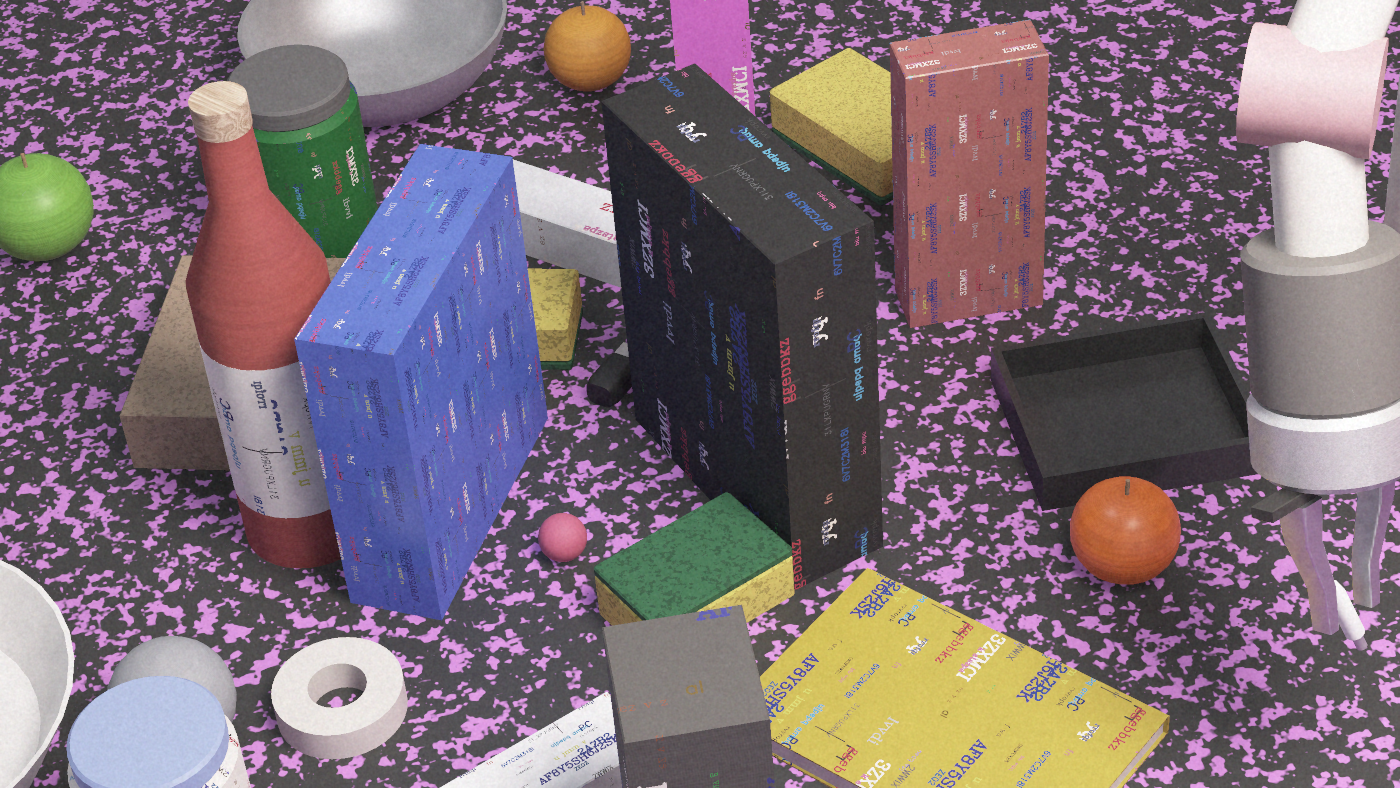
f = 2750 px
Question: The plug seen at x=611, y=379 to the bowl seen at x=387, y=46, how far? Use meters. Round it. Tell me briefly.
Answer: Close to 0.4 metres.

Question: distance camera the plug seen at x=611, y=379
Use meters. Round it. Tell me briefly.
Answer: Somewhere near 1.6 metres.

Question: Given the bowl seen at x=387, y=46 and pixel x=623, y=251, return the one farther from the camera. Tell me briefly.
Answer: Farther: the bowl seen at x=387, y=46

Question: I'm trying to tell which is farther from the camera, the sponge seen at x=840, y=121 or the ball seen at x=562, y=537. Answer in a sentence.
Answer: I think the sponge.

Question: Depth to pixel x=225, y=712, please. Use meters. Round it. Answer in a sentence.
Answer: The camera is 1.4 metres from pixel x=225, y=712.

Question: How big is the depth gap between pixel x=102, y=5 and pixel x=301, y=536? Use meters. Round it. Tell me briefly.
Answer: About 0.5 metres.

Question: Is pixel x=479, y=174 nearer to the point the photo was taken from than pixel x=601, y=181? Write 1 for yes and 0 for no.
Answer: 1

